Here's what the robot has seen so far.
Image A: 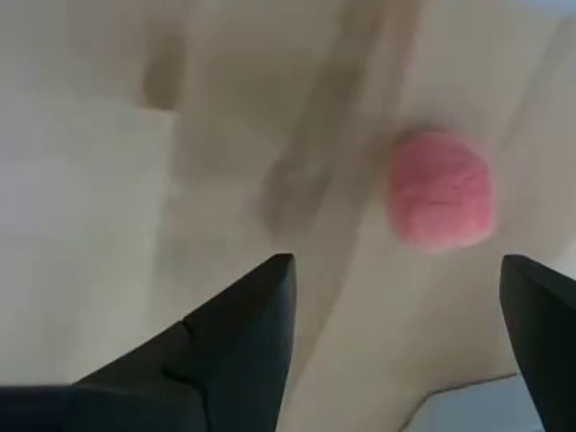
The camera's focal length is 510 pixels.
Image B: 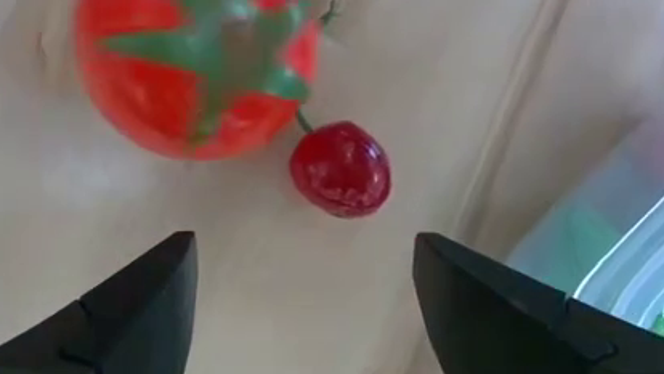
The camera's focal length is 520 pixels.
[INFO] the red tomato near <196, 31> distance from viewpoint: 9.7 centimeters.
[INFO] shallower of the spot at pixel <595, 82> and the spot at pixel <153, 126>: The spot at pixel <153, 126>.
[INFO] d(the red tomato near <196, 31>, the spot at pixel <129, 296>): 5.2 centimeters.
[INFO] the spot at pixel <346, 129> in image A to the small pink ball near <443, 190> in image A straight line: 3.1 centimeters.
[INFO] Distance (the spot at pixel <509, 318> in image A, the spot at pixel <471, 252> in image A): 6.7 centimeters.
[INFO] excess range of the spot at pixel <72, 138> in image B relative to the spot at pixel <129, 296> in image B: 6.1 centimeters.
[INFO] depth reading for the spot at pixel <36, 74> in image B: 13.0 centimeters.
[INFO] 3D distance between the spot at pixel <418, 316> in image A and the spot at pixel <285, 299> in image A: 10.1 centimeters.
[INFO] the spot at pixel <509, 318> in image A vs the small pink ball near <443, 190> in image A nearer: The spot at pixel <509, 318> in image A.
